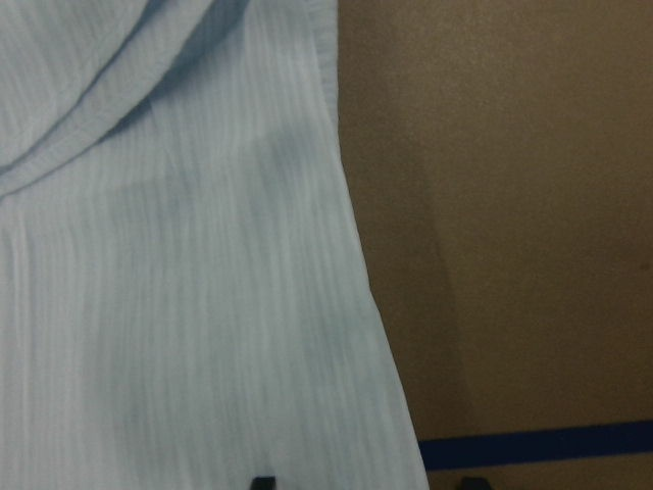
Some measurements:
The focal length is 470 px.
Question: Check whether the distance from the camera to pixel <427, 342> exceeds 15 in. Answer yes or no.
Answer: No.

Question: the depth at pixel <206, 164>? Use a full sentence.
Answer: The distance from the camera to pixel <206, 164> comes out to 6.6 in.

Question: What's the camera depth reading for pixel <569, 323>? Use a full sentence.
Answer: Seen from the camera, pixel <569, 323> lies at a depth of 5.9 in.

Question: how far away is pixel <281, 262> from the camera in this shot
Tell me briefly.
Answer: In camera coordinates, pixel <281, 262> has a depth of 6.3 in.

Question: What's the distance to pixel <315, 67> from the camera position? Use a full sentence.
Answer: The estimated depth of pixel <315, 67> from the camera is 6.3 in.

